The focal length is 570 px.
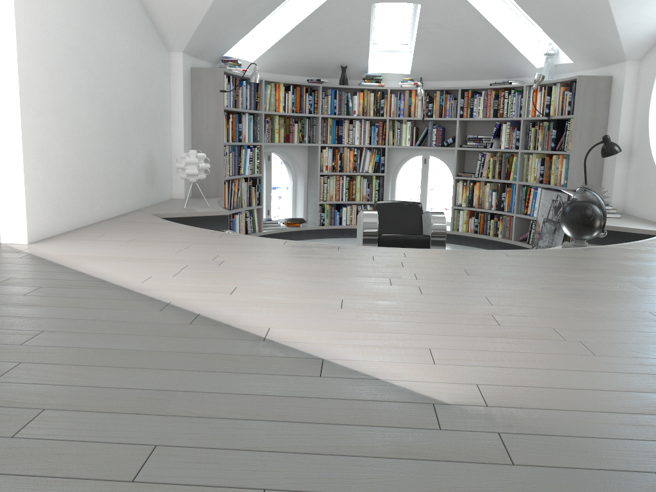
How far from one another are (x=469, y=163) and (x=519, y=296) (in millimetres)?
5427

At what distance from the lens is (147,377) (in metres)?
1.56

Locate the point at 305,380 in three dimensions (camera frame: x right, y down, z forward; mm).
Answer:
(-63, 416, 1562)

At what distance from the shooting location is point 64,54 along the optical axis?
368cm

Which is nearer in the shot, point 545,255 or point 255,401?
point 255,401

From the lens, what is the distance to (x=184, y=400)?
1423mm

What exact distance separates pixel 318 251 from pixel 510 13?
4.64 m

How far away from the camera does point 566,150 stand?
6.02 metres

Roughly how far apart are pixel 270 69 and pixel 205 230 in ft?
12.8

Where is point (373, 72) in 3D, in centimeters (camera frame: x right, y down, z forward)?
(63, -214, 777)

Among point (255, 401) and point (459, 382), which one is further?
point (459, 382)

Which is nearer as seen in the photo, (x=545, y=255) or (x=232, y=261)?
(x=232, y=261)

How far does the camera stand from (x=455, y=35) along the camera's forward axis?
22.6 ft

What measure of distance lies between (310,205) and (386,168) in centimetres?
116

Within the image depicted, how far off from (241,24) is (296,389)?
516 cm

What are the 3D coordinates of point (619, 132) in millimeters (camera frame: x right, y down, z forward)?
(2855, -948, 5567)

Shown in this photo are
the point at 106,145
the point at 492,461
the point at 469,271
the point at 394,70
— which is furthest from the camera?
the point at 394,70

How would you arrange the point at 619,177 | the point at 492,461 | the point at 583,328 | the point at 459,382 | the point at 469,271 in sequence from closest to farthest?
the point at 492,461 → the point at 459,382 → the point at 583,328 → the point at 469,271 → the point at 619,177

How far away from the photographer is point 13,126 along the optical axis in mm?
3232

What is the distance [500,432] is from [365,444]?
32cm

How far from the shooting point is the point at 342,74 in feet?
24.7

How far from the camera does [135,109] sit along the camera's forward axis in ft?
16.0

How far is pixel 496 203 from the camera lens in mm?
7179
